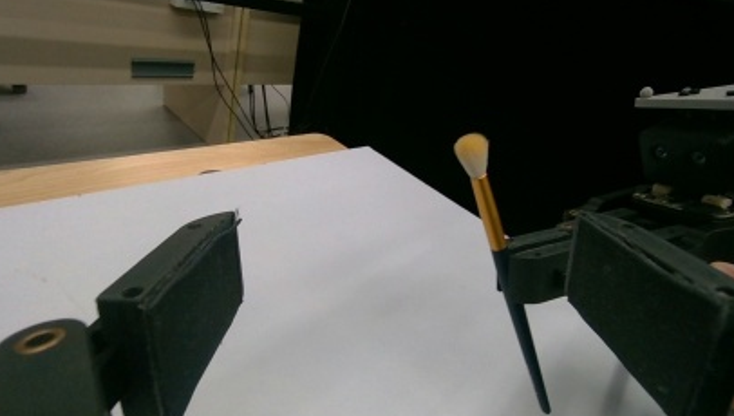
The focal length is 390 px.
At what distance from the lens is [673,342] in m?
0.06

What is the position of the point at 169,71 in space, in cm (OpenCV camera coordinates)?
(-70.1, -48.4, 137.7)

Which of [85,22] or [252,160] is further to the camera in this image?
[85,22]

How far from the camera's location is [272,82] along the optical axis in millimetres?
1710

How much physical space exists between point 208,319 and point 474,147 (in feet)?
0.40

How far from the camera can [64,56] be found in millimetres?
1145

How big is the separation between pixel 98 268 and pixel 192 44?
132.2 centimetres

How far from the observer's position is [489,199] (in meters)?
0.17

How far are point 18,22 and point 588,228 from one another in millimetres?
1453

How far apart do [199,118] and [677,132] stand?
6.046 ft

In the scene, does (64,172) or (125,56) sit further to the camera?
(125,56)

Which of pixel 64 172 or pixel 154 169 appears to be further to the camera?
pixel 154 169

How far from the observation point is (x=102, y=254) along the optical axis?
1.004 ft

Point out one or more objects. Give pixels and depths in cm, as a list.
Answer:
- brush [492,216]: 17.3 cm

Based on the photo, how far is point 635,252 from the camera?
0.07 metres

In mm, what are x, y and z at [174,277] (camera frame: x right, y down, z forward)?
(-32, 12, 66)

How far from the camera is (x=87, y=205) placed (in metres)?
0.35

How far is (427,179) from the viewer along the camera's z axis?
1.47 metres
